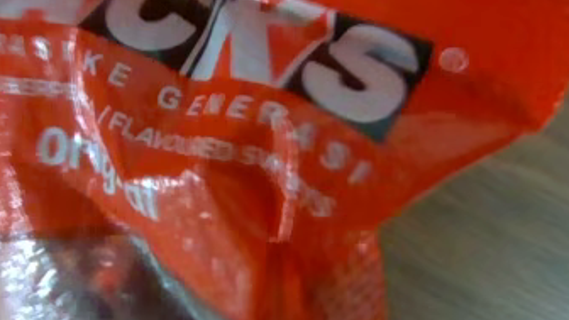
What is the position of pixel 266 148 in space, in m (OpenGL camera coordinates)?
(-0.003, 0.002, -0.098)

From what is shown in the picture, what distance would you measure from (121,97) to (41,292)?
44 millimetres

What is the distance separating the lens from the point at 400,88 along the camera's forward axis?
0.328ft

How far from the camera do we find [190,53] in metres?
0.101

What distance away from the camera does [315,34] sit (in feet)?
0.333

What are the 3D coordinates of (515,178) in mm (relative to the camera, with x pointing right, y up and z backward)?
(47, -4, -112)

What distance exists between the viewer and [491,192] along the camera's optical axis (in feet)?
0.373

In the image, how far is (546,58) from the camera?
3.86 inches

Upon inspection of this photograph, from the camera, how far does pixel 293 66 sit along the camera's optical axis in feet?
0.328

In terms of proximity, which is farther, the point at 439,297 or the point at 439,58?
the point at 439,297

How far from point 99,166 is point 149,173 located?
0.037ft

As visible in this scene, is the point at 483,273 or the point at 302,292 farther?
the point at 483,273

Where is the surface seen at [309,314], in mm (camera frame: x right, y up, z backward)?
(4, -26, -94)

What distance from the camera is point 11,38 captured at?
10.3 cm

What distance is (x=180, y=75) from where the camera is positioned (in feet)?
0.330

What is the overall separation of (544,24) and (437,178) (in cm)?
3.3

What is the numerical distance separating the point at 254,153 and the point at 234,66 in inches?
0.64

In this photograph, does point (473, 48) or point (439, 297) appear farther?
point (439, 297)

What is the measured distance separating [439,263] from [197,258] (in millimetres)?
54

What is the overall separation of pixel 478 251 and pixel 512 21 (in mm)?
48

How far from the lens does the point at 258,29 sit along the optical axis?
102 millimetres
